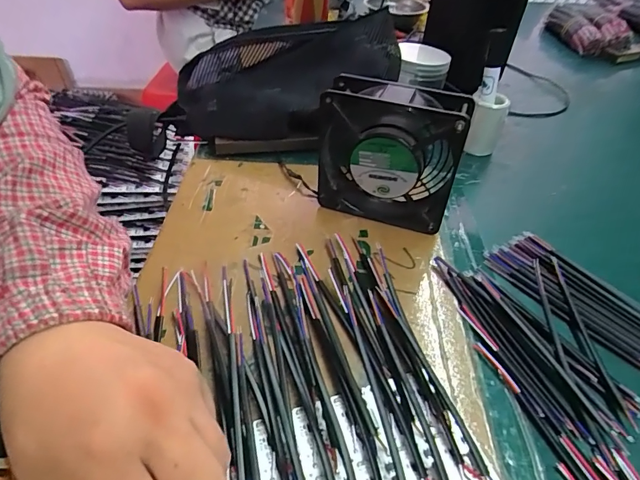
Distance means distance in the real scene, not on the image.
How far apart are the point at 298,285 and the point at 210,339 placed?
3.33 inches

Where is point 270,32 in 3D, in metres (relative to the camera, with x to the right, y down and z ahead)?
(-0.057, -0.237, 0.472)

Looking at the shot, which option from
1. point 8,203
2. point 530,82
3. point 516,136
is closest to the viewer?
point 8,203

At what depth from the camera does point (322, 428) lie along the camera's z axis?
0.848 ft

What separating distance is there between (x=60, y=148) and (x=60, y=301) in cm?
13.3

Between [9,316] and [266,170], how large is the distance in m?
0.298

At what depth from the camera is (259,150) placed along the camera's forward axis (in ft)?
1.555

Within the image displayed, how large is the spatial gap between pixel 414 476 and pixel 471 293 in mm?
151

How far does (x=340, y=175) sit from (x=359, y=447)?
255 mm

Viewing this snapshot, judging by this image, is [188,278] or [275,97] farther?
[275,97]

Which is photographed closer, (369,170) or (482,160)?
(369,170)

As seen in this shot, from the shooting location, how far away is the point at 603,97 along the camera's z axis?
2.121 feet

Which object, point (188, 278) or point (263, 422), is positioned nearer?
point (263, 422)

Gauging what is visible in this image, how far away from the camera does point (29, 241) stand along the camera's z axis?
225 millimetres

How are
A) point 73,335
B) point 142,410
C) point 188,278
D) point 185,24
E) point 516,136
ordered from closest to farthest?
point 142,410 → point 73,335 → point 188,278 → point 516,136 → point 185,24

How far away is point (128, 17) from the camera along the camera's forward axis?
64.55 inches

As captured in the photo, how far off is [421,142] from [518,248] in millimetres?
136

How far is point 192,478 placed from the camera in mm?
175

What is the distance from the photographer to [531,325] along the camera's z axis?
31.4cm

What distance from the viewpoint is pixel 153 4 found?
100.1 centimetres

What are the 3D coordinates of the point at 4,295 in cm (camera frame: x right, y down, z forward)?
(-16.1, 2.8, 21.1)

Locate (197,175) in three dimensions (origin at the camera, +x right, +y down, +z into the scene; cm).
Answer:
(-13.3, -7.0, 44.7)

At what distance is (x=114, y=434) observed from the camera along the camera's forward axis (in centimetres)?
16.7
